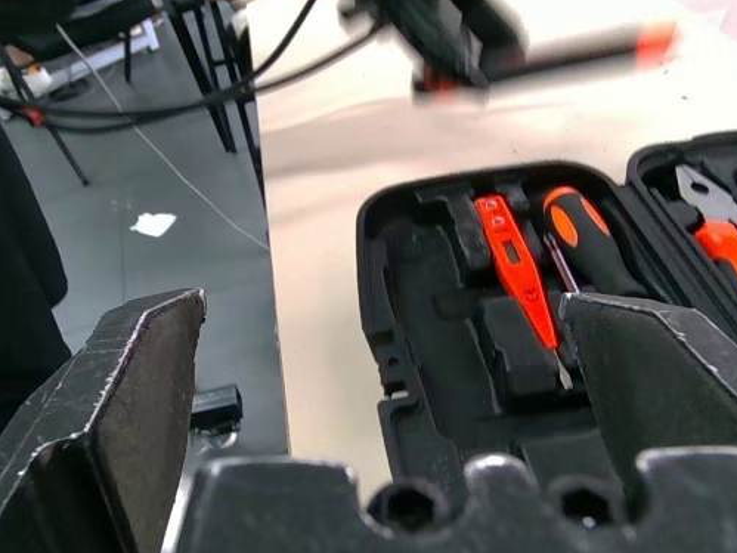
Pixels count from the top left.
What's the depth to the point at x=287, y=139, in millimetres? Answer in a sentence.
In camera coordinates, the point at x=287, y=139 has a depth of 427 mm.
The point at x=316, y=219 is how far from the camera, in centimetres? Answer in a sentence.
From where the picture was taken, the point at x=316, y=219 is about 35.7 cm away.
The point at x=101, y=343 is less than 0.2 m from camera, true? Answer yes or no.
Yes
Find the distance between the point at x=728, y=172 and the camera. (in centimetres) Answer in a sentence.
In this image, the depth of the point at x=728, y=172 is roughly 31.9 cm.
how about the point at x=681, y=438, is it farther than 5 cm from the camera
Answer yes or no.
Yes
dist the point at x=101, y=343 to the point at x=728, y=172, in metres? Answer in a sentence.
The distance from the point at x=101, y=343 to the point at x=728, y=172 is 0.343 m.
